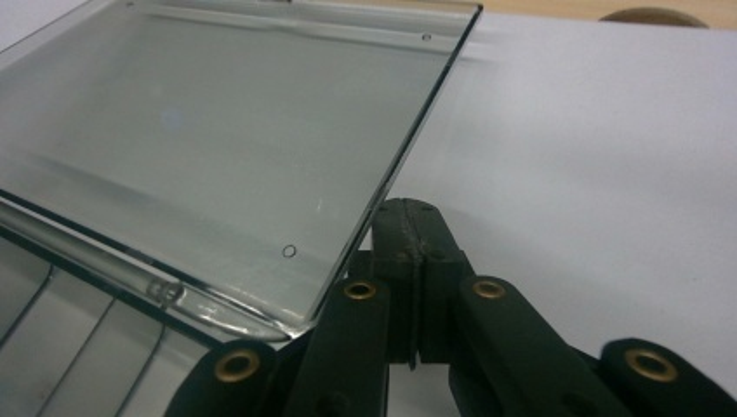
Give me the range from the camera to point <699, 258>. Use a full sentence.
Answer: Seen from the camera, point <699, 258> lies at a depth of 101 mm.
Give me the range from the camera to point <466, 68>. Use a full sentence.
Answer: Seen from the camera, point <466, 68> lies at a depth of 145 mm.
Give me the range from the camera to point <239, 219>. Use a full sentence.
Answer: Seen from the camera, point <239, 219> lies at a depth of 124 mm.
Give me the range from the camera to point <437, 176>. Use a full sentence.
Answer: Seen from the camera, point <437, 176> lies at a depth of 128 mm.
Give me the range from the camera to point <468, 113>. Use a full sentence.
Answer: Seen from the camera, point <468, 113> lies at a depth of 136 mm.
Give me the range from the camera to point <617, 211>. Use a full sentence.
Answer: Seen from the camera, point <617, 211> lies at a depth of 110 mm.
